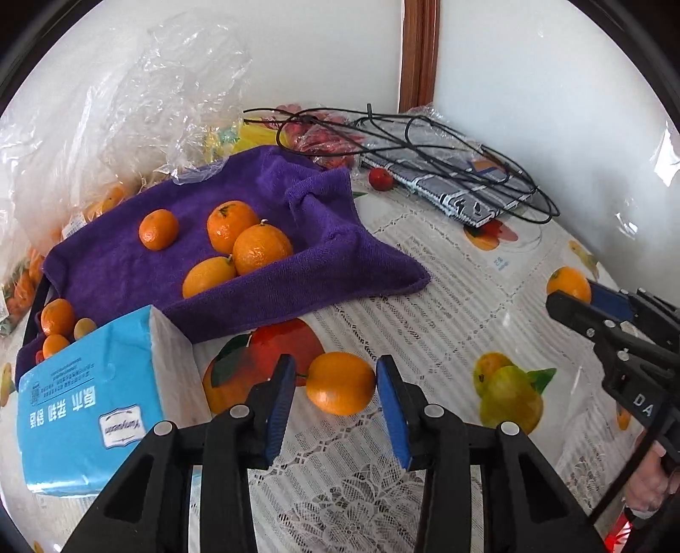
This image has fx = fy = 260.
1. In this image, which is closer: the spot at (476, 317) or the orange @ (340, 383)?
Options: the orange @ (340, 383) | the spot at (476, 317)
the orange @ (340, 383)
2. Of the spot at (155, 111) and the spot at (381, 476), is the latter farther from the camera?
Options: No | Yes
No
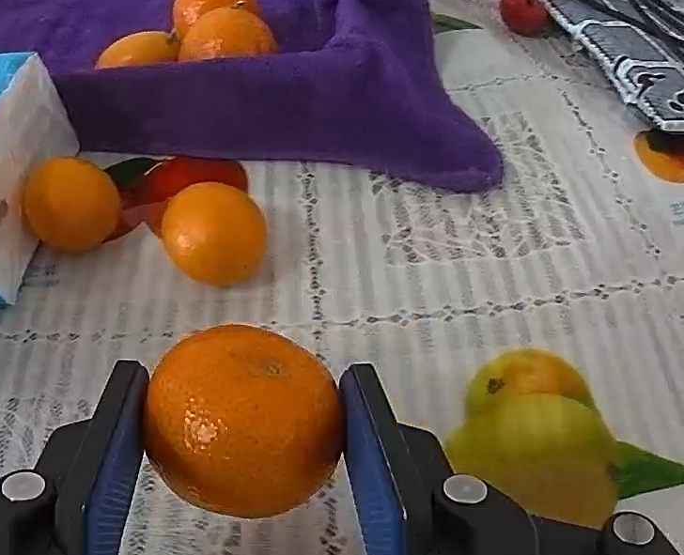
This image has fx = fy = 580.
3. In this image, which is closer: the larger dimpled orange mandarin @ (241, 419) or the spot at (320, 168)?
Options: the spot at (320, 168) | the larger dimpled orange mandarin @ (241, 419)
the larger dimpled orange mandarin @ (241, 419)
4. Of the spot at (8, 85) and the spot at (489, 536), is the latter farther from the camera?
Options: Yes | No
No
